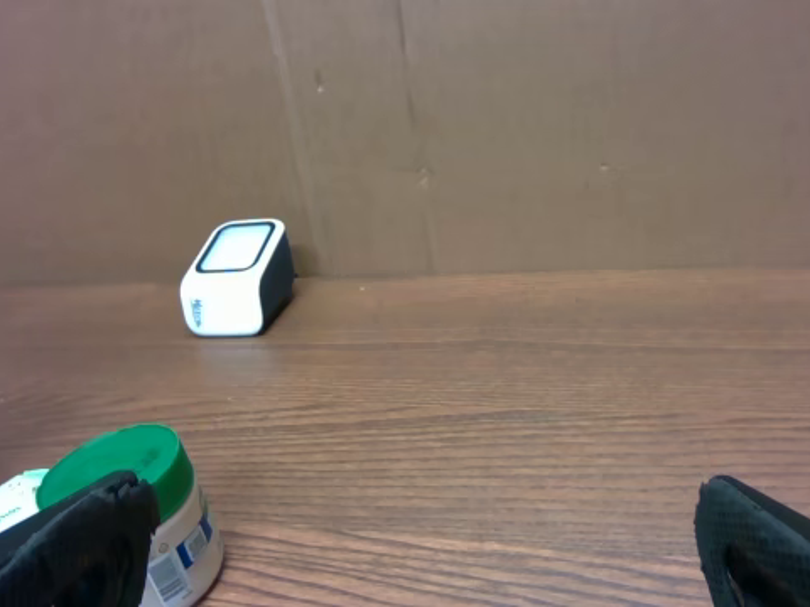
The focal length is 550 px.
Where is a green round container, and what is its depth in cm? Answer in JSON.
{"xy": [142, 447], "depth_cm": 27.7}
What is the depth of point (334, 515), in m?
0.335
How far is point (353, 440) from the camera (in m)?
0.396
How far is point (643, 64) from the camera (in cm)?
51.5
